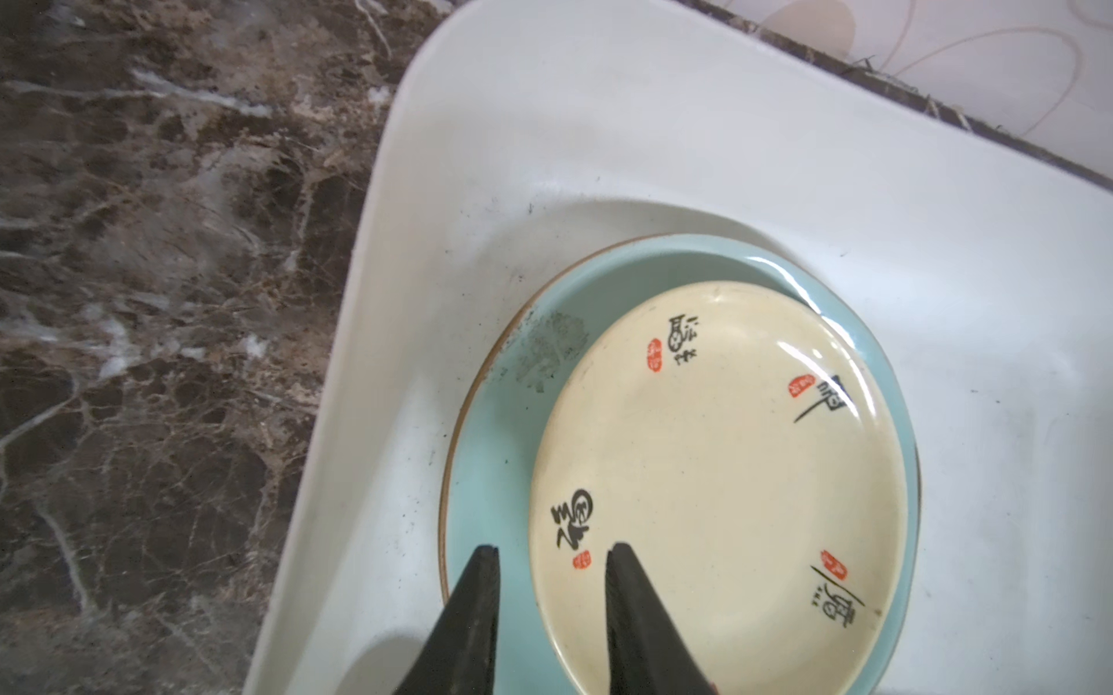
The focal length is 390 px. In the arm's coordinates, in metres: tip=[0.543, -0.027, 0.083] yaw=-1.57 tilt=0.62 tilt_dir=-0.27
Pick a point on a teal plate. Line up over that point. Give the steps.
Teal plate: at (632, 271)
Where the gripper would land: (529, 528)
Offset right in the picture ≈ 0.042 m
Offset up in the picture ≈ 0.085 m
Picture right, in the arm's axes = (cos(yaw), sin(yaw)) = (cos(-1.57), sin(-1.57)) = (0.001, -1.000)
Picture up, in the arm's axes = (-sin(yaw), cos(yaw)) = (1.000, 0.001)
Move = offset right * picture right + offset up * picture up = 0.042 * (0.001, -1.000) + 0.085 * (1.000, 0.001) = (0.085, -0.042) m
New position = tip + move = (0.543, -0.027) + (0.085, -0.042) = (0.628, -0.069) m
Distance to move = sqrt(0.085^2 + (-0.042)^2) = 0.095 m
Lined up to begin with (within 0.02 m)? 0.095 >= 0.02, so no
